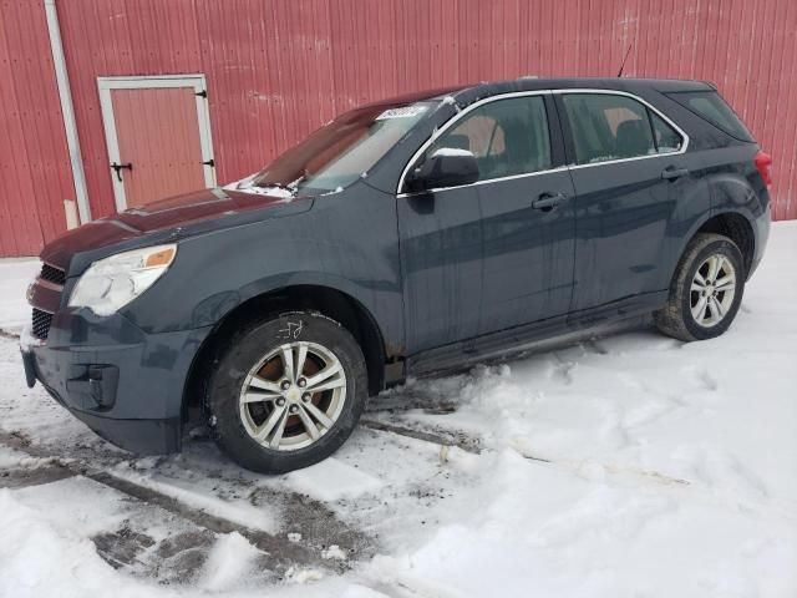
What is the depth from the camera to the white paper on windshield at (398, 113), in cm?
320.9
